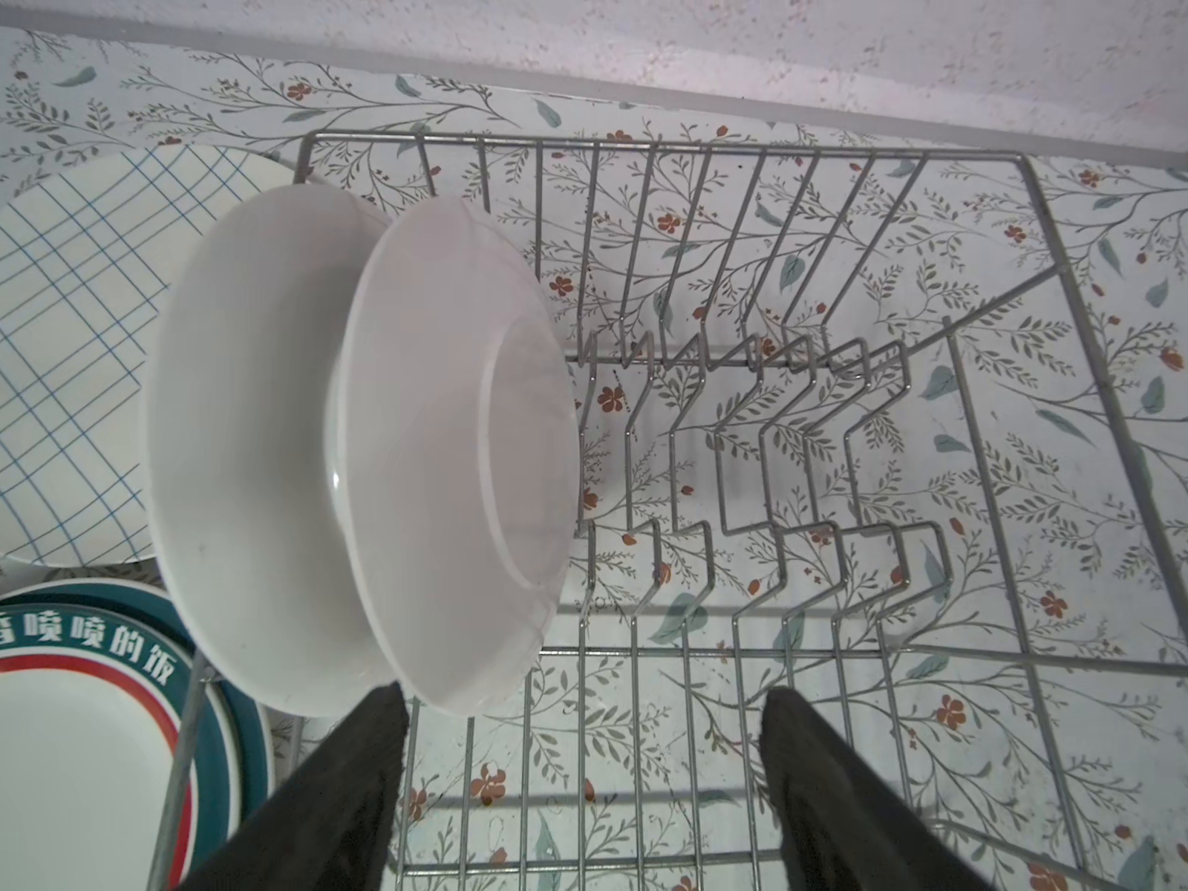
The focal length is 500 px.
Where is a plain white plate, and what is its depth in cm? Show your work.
Position in the image: (257, 573)
Edges: (263, 193), (270, 704)
Size in the image = sqrt((270 - 263)^2 + (704 - 193)^2) = 511 px
Actual size: about 13.5 cm
Distance from the camera = focal length * actual size / size in the image = 500 * 13.5 / 511 = 13.2 cm
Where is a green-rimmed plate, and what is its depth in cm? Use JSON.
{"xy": [29, 700], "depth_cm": 23.6}
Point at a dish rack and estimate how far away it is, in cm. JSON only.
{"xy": [771, 338], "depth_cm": 32.8}
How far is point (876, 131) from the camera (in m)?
0.41
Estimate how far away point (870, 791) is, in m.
0.07
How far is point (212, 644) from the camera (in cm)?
12.5
